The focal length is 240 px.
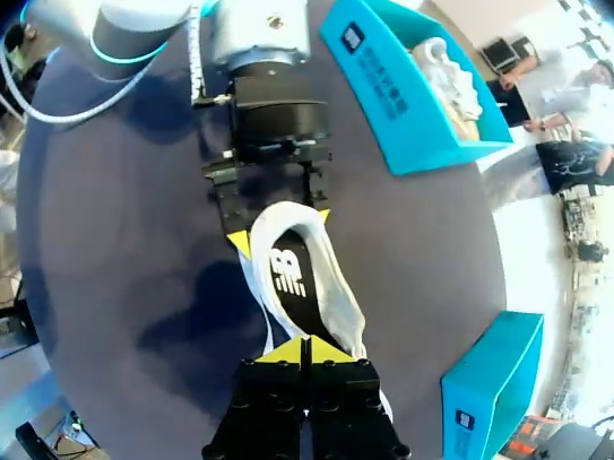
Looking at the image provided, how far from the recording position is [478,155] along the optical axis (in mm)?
374

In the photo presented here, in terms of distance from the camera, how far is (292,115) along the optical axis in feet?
0.49

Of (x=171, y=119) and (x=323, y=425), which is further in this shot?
(x=171, y=119)

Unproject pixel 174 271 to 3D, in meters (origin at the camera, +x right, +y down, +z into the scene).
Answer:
(-0.158, 0.047, 0.250)

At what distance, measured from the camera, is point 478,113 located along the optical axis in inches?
14.42

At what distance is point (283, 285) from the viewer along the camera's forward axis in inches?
9.96

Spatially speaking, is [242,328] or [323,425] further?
[242,328]

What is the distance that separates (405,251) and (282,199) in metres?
0.21

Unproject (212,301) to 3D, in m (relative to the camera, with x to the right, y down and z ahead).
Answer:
(-0.114, 0.084, 0.260)

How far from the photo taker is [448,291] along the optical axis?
0.39 m

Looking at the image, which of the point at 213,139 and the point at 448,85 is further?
the point at 448,85

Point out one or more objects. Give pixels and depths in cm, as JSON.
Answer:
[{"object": "dark insole", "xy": [290, 270], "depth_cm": 25.7}]

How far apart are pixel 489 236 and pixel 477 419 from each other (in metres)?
0.42

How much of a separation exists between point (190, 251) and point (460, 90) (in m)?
0.56

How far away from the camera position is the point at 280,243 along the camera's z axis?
256 millimetres

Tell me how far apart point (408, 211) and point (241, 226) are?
280 mm

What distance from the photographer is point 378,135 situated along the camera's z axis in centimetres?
37.0

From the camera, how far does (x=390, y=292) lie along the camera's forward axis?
341mm
